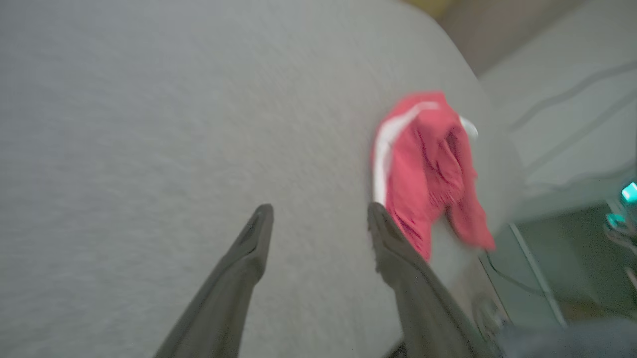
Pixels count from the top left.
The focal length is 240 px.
The spot at column 255, row 183 is how far from the camera, in cm? Tell me briefly.

Looks like 19.1 cm.

How far apart, point to point, are the spot at column 194, row 206 and the garment at column 428, row 163, in cm? Tell me briefly.

Straight line: 22.7 cm.

how much further is the spot at column 485, row 124 than the spot at column 344, row 341 from the cam
(in cm) Tell me briefly.

By about 30.0 cm.

